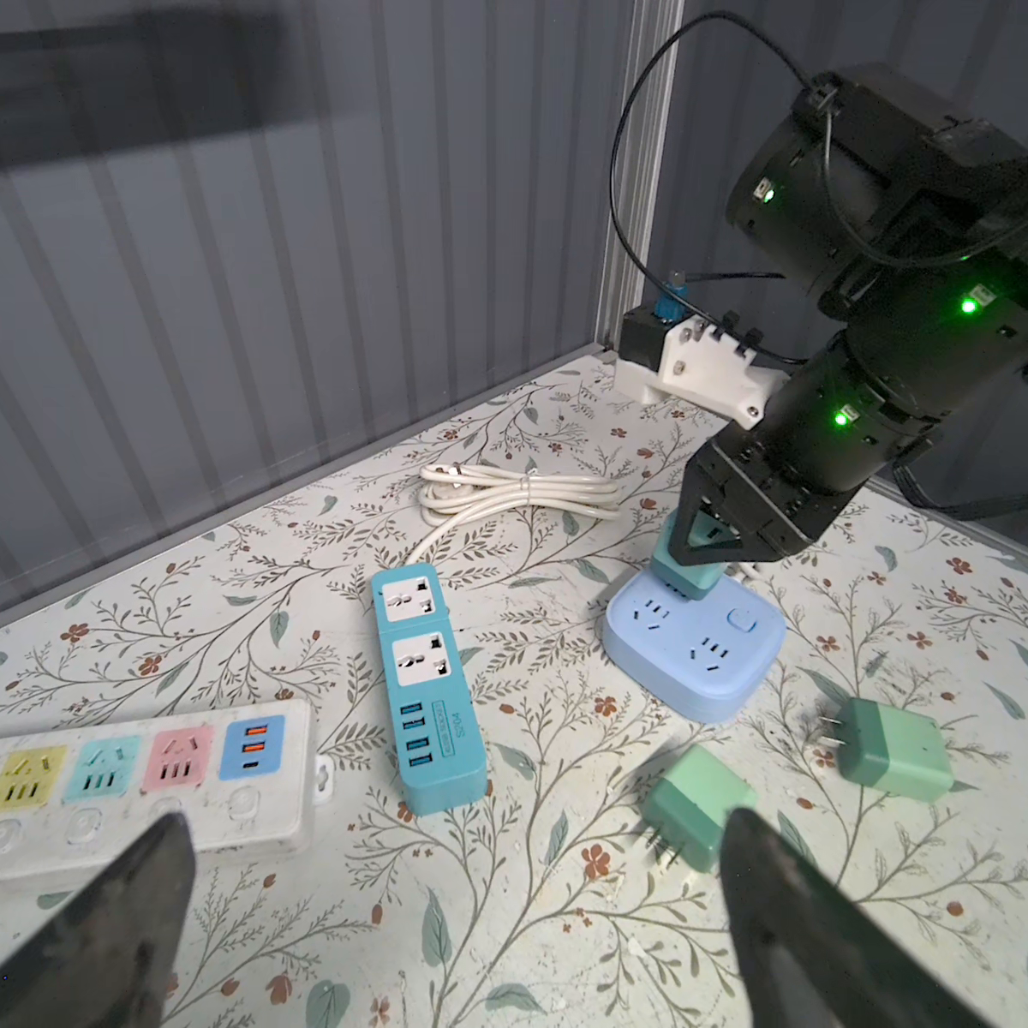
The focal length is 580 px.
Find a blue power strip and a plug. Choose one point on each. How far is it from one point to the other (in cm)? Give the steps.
Blue power strip: pixel (439, 751), depth ≈ 32.6 cm
Plug: pixel (696, 794), depth ≈ 30.6 cm
Gap across the image ≈ 13.7 cm
Depth gap = 32.6 - 30.6 = 2.0 cm
Distance = √(gap across the image² + depth gap²) = √(13.7² + 2.0²) = 13.8 cm
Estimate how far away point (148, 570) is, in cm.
48.4
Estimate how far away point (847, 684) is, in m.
0.378
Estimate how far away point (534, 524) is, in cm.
50.4
